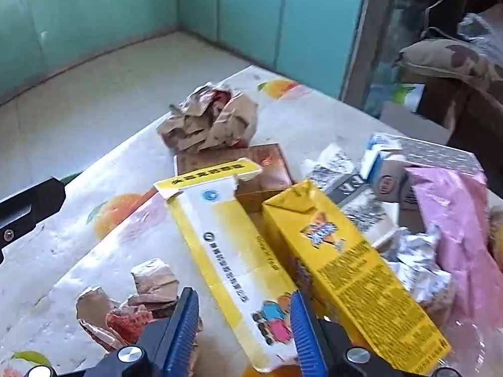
I'm about to grab the paper wrapper seen at 214,116. How wide is it (mm)? Roughly is fine. Format: JSON -> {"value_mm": 78}
Is it the paper wrapper seen at 214,116 or the yellow carton seen at 353,285 that's farther from the camera? Format: JSON -> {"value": "paper wrapper"}
Please determine how far apart the paper wrapper seen at 214,116 and the yellow carton seen at 353,285 are. Measure in mm. Roughly is fine. Format: JSON -> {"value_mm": 172}
